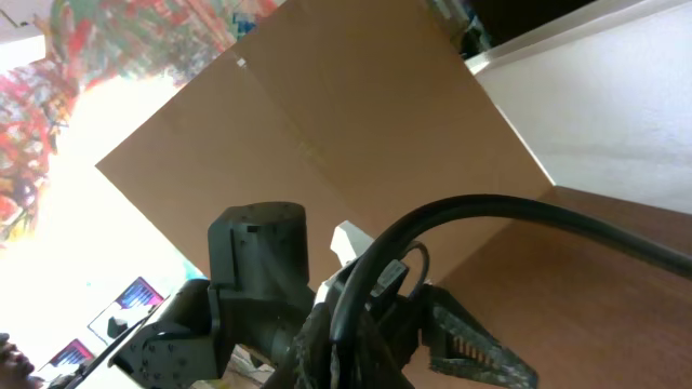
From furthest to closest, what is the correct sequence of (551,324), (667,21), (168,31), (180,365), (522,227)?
(168,31) → (522,227) → (551,324) → (667,21) → (180,365)

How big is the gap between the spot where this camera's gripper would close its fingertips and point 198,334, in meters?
0.202

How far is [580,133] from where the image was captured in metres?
0.691

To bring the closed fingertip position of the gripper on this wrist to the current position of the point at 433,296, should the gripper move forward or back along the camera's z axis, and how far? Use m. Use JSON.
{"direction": "forward", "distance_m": 0.150}

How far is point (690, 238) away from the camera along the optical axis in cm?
56.4

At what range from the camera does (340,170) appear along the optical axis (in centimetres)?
84.9

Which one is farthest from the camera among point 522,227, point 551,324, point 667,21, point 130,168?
point 522,227

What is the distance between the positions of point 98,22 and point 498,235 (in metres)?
2.337

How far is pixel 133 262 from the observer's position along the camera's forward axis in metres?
2.240

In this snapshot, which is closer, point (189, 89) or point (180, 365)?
point (180, 365)

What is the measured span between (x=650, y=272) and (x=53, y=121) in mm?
2700

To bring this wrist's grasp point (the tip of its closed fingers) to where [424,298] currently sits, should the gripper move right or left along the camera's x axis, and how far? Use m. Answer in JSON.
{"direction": "right", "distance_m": 0.057}

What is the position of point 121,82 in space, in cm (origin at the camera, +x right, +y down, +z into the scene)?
(-129.8, -65.1, 204.1)

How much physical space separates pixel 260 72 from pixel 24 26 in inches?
79.72

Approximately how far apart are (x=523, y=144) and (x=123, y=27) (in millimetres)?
2190

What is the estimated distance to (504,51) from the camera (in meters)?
0.747

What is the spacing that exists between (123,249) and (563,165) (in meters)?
2.414

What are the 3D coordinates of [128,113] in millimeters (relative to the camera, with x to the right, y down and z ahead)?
(-1280, -475, 2076)

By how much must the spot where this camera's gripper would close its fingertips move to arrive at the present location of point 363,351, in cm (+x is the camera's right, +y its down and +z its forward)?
(0.4, -0.5, -2.9)

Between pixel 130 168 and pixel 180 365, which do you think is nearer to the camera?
pixel 180 365

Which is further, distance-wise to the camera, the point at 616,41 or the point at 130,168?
the point at 130,168

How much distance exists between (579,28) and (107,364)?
2.307ft

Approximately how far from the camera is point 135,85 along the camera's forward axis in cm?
205.4

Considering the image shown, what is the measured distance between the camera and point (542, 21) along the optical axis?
0.698 metres

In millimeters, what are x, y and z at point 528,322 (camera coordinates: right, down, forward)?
(343, 239, 645)

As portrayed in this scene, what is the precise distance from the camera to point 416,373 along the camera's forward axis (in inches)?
28.72

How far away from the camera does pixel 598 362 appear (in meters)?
0.509
